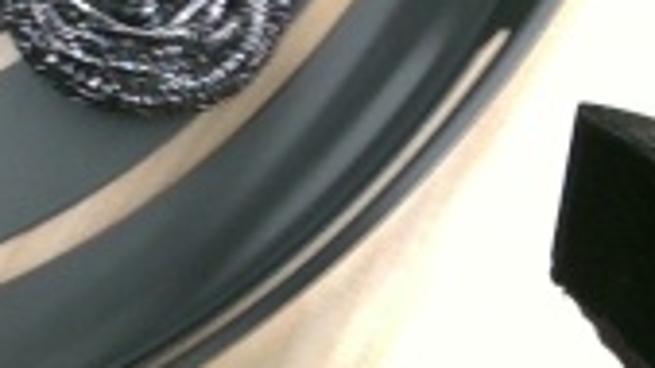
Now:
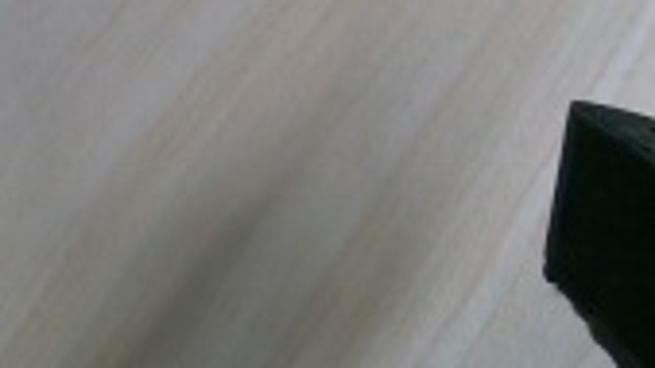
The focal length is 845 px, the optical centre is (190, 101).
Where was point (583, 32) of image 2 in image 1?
out of view
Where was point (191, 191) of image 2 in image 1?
out of view
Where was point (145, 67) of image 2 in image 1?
out of view
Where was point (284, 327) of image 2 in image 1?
out of view
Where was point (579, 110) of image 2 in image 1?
on the gripper
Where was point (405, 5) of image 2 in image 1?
out of view
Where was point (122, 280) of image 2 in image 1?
out of view
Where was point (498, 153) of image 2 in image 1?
out of view
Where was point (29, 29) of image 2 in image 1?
out of view
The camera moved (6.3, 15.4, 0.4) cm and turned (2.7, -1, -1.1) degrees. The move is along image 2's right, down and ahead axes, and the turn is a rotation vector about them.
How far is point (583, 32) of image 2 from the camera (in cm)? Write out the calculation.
Same point in image 1: out of view, so can't triangulate
Depth ≈ 15.5 cm
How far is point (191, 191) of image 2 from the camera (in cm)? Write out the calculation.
Same point in image 1: out of view, so can't triangulate
Depth ≈ 15.1 cm
